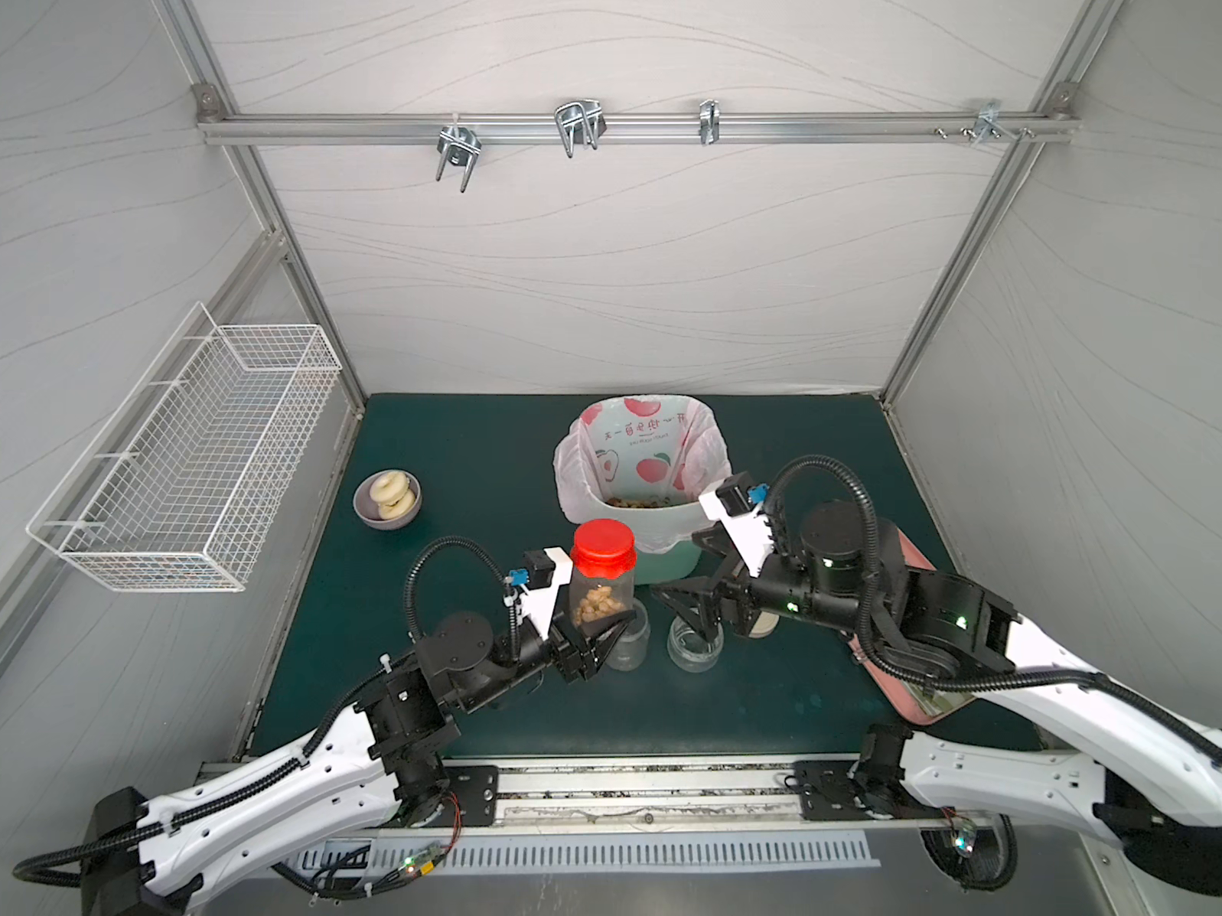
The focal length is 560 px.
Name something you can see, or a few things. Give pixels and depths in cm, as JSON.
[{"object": "white vent strip", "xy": [770, 851], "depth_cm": 71.4}, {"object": "grey bowl with buns", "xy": [388, 500], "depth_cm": 98.5}]
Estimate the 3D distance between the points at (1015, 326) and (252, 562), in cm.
114.4
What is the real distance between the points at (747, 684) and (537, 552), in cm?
47.9
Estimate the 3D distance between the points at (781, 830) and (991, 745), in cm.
29.3
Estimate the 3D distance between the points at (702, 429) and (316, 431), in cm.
54.5
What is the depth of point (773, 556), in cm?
54.5
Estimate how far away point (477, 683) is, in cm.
54.0
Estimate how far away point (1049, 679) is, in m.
0.423
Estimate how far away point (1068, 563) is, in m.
0.786
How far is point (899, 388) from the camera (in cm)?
123.6
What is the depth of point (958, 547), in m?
1.065
